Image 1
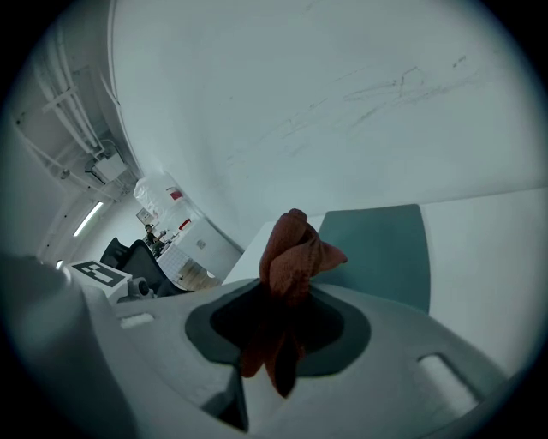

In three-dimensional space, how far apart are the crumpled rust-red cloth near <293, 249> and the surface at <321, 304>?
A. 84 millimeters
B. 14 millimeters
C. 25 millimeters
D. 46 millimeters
D. 46 millimeters
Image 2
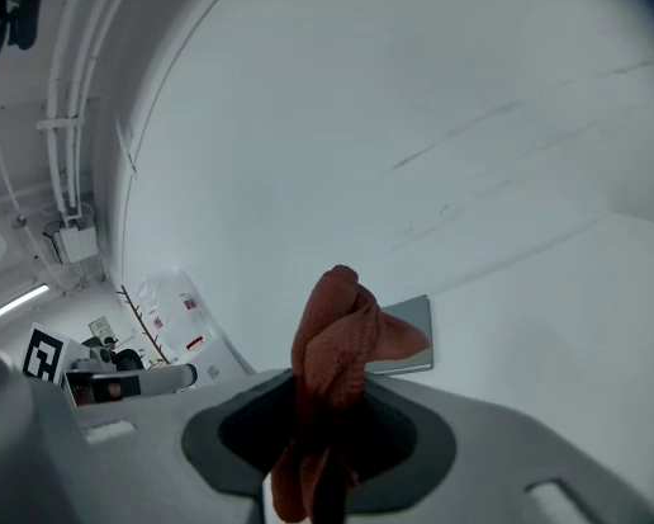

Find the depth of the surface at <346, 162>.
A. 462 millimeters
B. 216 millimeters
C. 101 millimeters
A. 462 millimeters
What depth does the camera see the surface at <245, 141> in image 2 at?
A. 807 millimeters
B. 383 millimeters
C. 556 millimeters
C. 556 millimeters
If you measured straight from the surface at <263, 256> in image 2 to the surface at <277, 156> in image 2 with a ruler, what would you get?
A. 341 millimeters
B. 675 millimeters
A. 341 millimeters
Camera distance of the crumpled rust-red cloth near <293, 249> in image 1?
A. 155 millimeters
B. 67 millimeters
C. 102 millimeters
C. 102 millimeters
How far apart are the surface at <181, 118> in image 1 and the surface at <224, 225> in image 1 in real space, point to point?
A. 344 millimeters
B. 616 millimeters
B. 616 millimeters
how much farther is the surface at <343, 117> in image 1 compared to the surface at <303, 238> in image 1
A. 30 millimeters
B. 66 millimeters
A. 30 millimeters
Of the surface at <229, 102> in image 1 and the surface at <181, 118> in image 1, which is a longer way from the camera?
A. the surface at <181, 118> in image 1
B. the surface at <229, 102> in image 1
A. the surface at <181, 118> in image 1
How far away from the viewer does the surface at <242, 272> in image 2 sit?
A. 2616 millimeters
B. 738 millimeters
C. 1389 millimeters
B. 738 millimeters
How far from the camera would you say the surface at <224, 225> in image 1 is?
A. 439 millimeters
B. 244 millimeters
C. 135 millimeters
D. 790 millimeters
D. 790 millimeters
